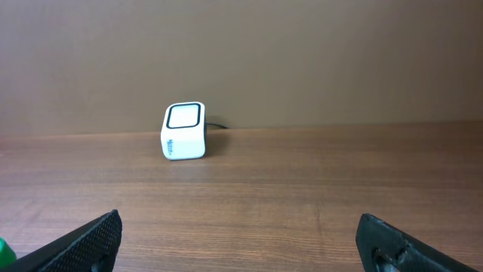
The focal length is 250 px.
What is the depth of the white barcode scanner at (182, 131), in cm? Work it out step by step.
Real span ≈ 9.4 cm
Opposite edges: (161, 131), (205, 131)
Span in the image = 205 − 161 = 44 px
Distance = focal length × real span / span in the image = 250 × 9.4 / 44 = 53.4 cm
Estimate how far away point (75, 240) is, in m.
0.070
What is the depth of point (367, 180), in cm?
41.0
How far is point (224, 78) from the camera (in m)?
0.589
